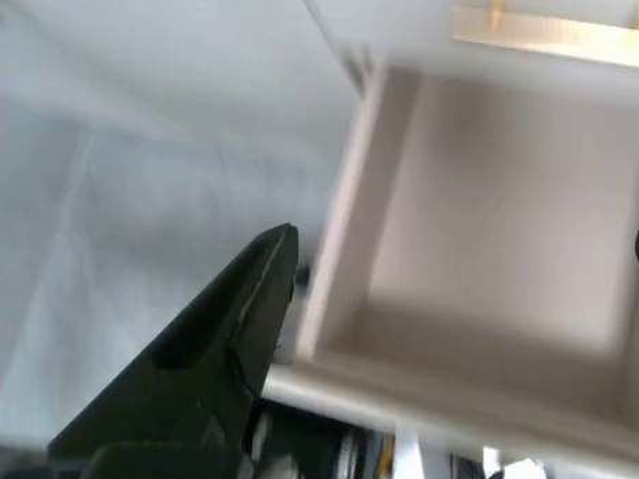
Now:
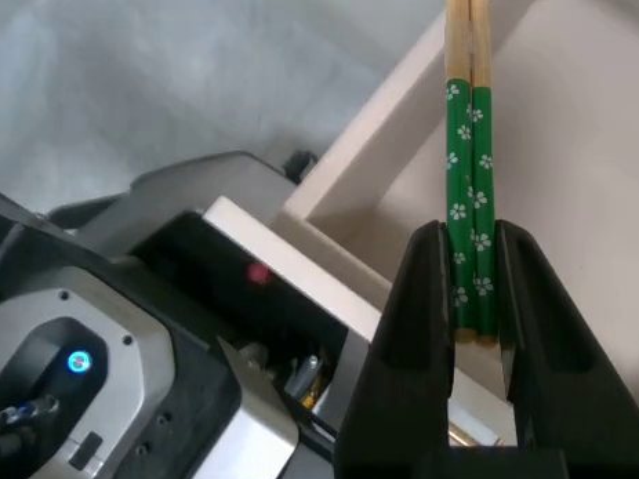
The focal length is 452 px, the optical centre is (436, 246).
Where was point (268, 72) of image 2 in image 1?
[252, 195]
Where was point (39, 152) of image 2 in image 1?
[112, 331]
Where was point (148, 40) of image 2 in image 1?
[152, 211]
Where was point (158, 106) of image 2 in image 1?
[182, 259]
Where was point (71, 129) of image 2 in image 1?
[127, 303]
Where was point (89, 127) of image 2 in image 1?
[139, 297]
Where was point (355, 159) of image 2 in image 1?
[330, 295]
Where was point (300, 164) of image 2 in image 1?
[307, 264]
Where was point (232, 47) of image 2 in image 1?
[216, 188]
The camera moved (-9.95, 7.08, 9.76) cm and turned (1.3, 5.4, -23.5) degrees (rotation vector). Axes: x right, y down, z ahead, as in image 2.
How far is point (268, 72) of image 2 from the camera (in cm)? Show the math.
Match in image 1: (252, 195)
Lens distortion: small
Without the rotation = (252, 195) rotated by (-1.3, -5.4, 23.5) degrees = (238, 123)
Disparity in y = 123 - 72 = 51 px
Pixels from centre = 123 - 246 = -123 px
Depth = (focal length × move down - pixels from centre × move ahead) / disparity = (452 × 7.08 - (-123) × 9.76) / 51 = (3200.16 - (-1200.48)) / 51 = 4400.64 / 51 = 86.3 cm
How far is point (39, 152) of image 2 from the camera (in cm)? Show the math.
Match in image 1: (112, 331)
Lens distortion: small
Without the rotation = (112, 331) rotated by (-1.3, -5.4, 23.5) degrees = (33, 192)
Disparity in y = 192 - 152 = 40 px
Pixels from centre = 192 - 246 = -54 px
Depth = (focal length × move down - pixels from centre × move ahead) / disparity = (452 × 7.08 - (-54) × 9.76) / 40 = (3200.16 - (-527.04)) / 40 = 3727.2 / 40 = 93.2 cm
